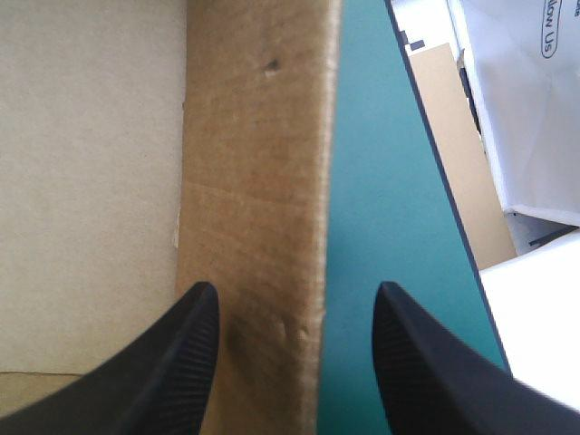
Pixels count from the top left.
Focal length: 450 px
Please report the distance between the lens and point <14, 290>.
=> Somewhere near 19 centimeters.
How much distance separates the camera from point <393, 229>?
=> Close to 20 centimeters.
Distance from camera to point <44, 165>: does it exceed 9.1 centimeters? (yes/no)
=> Yes
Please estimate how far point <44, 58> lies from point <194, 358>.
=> I get 15 centimeters.
